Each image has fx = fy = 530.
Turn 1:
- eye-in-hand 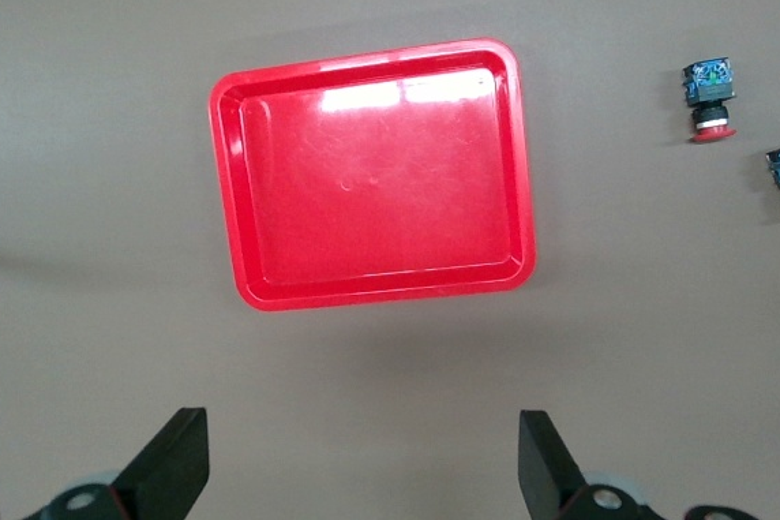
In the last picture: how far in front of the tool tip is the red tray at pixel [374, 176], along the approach 435 mm
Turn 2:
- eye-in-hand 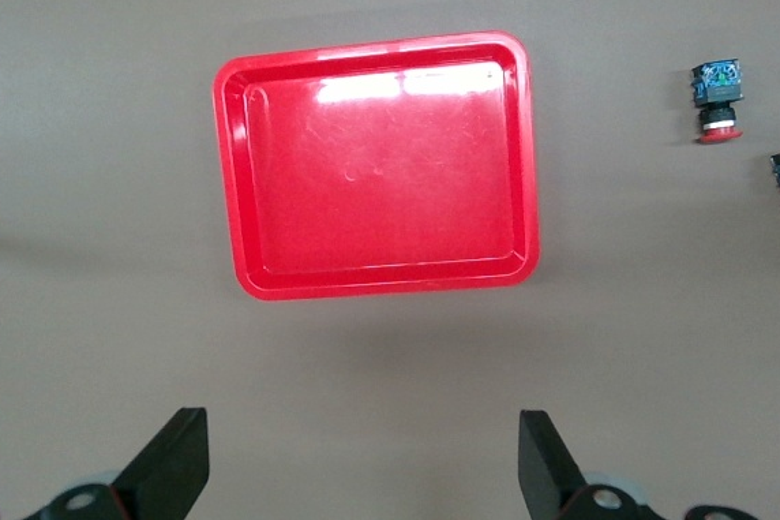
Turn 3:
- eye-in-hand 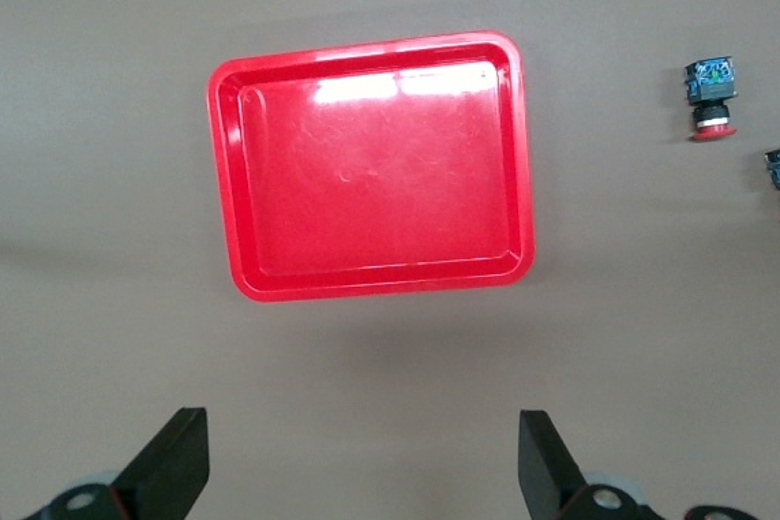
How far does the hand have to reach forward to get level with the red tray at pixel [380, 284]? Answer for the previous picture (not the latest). 414 mm
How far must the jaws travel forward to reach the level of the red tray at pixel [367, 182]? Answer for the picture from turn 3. 433 mm
